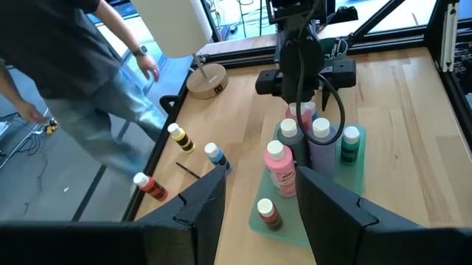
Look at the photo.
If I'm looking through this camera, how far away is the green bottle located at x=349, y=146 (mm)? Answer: 451 mm
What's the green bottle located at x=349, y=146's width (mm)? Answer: 32 mm
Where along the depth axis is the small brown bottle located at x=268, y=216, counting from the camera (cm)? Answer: 41.4 cm
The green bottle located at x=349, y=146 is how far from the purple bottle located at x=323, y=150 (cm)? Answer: 7.2 cm
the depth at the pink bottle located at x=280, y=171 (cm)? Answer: 41.5 cm
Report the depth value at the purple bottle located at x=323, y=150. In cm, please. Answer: 41.6 cm
